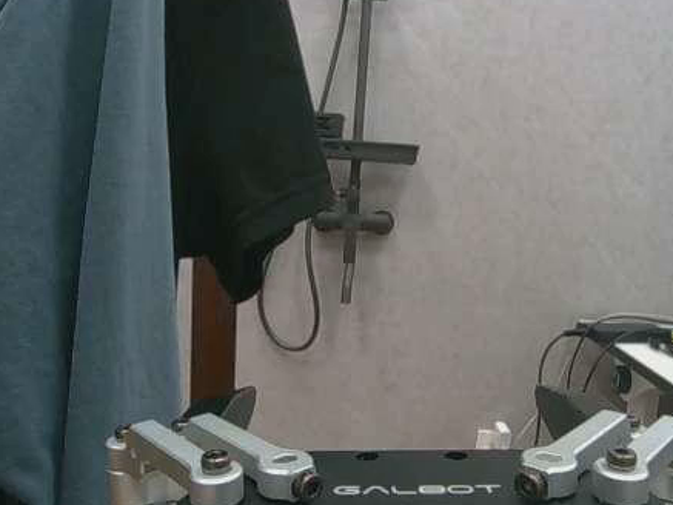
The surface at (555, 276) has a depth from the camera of 1.33m.
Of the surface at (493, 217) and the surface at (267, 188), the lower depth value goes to the surface at (267, 188).
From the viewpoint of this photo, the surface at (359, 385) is 1.39m away.
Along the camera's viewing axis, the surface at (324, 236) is 1.34m out.
